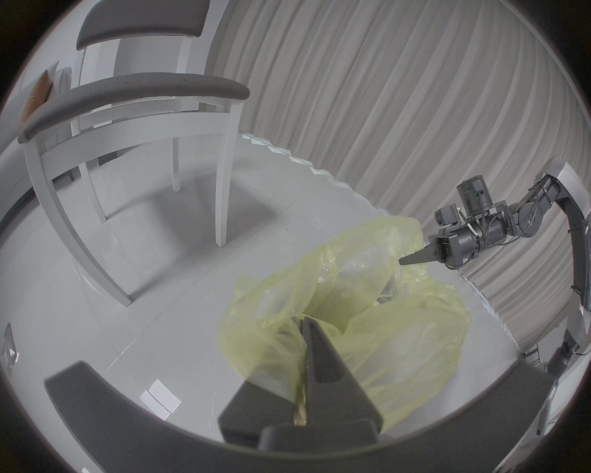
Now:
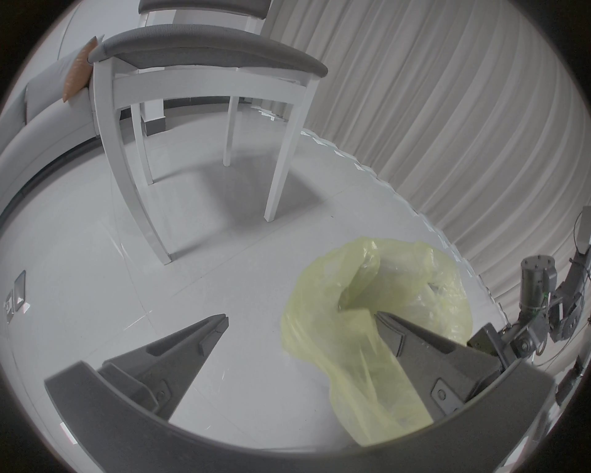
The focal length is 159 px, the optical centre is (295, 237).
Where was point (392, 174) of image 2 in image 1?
[349, 175]
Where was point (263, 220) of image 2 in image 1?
[216, 246]
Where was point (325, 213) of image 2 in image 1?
[280, 227]
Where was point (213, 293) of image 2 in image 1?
[175, 328]
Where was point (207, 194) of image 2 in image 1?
[158, 226]
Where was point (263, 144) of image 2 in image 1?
[215, 161]
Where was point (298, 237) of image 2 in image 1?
[252, 258]
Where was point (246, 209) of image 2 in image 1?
[198, 236]
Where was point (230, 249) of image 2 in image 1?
[185, 281]
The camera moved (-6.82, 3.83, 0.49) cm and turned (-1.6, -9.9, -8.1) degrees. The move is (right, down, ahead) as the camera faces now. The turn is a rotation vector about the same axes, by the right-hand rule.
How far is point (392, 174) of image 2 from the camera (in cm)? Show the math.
Same point in image 1: (349, 175)
Lens distortion: too large to triangulate
Estimated depth ≈ 111.1 cm
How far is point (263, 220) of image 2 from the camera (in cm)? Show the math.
Same point in image 1: (216, 246)
Lens distortion: too large to triangulate
Estimated depth ≈ 52.7 cm
